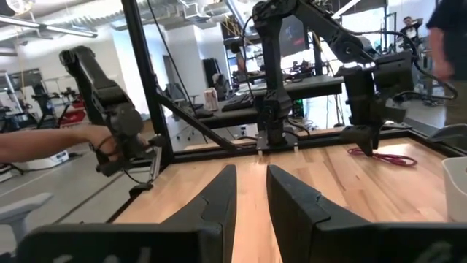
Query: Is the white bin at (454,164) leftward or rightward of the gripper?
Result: right
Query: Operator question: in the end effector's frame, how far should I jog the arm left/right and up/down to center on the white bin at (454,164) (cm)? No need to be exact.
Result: right: 32cm, then down: 11cm
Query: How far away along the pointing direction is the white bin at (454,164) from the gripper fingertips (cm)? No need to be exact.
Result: 21cm
